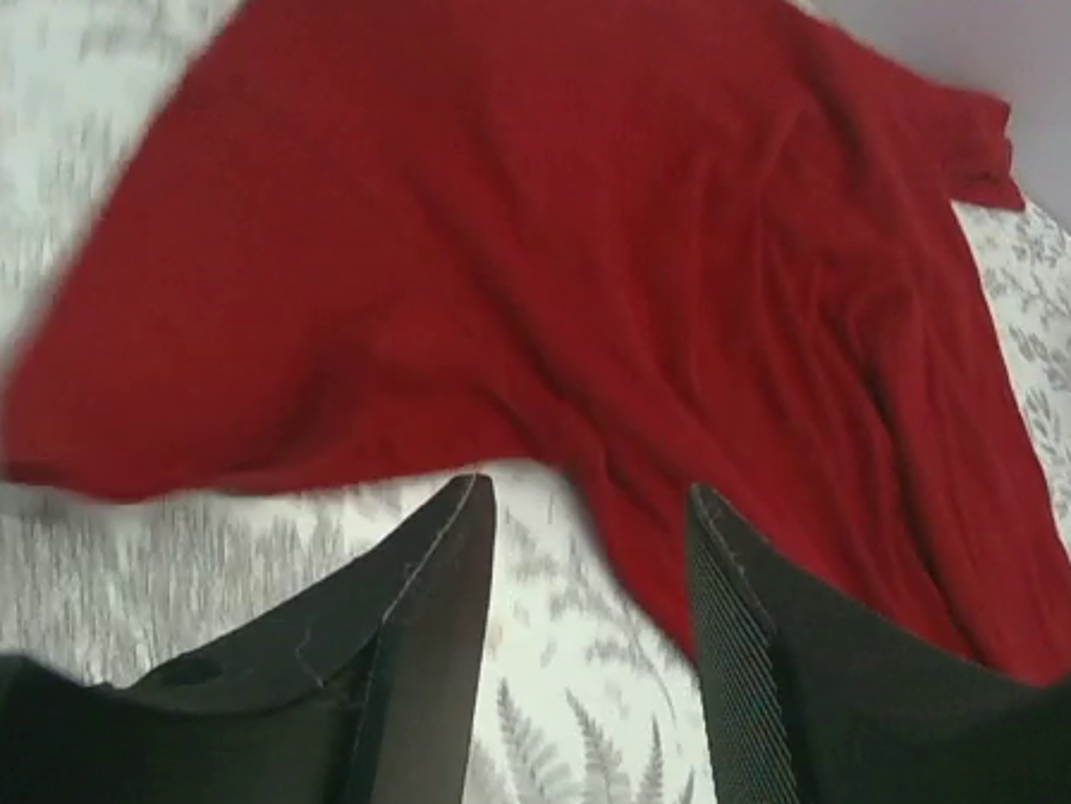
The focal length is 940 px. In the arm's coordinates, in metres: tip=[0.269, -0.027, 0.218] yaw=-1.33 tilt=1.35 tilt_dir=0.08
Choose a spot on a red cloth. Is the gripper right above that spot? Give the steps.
Red cloth: pixel (493, 190)
Spot straight below the gripper: (221, 649)
Error right in the picture: about 0.082 m
Error up in the picture: about 0.203 m
Picture right, in the arm's axes = (cos(yaw), sin(yaw)) = (cos(-1.33), sin(-1.33)) = (0.238, -0.971)
Picture up, in the arm's axes = (-sin(yaw), cos(yaw)) = (0.971, 0.238)
Move = error right * picture right + error up * picture up = 0.082 * (0.238, -0.971) + 0.203 * (0.971, 0.238) = (0.217, -0.031) m
Target = tip + move = (0.269, -0.027) + (0.217, -0.031) = (0.486, -0.058) m
Length of the move = sqrt(0.217^2 + (-0.031)^2) = 0.219 m
Lined up (within 0.02 m)? 0.219 >= 0.02, so no
